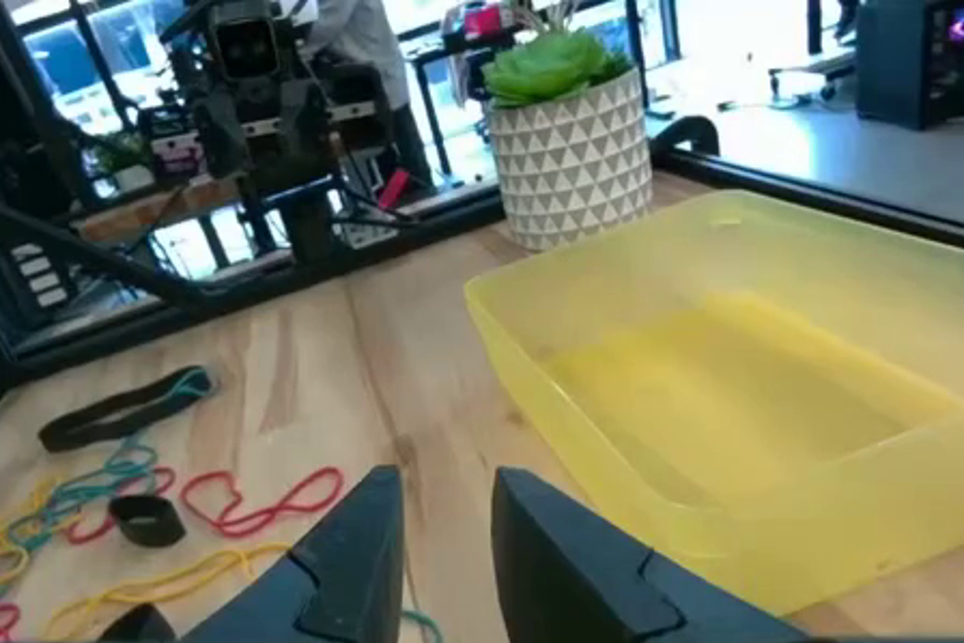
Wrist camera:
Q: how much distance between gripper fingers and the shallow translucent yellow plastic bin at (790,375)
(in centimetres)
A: 32.3 centimetres
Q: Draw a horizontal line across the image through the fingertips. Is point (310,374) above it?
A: yes
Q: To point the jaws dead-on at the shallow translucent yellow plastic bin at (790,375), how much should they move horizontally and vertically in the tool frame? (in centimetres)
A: right by 19.7 centimetres / down by 6.8 centimetres
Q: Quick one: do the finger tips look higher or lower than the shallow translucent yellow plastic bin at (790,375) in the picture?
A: lower
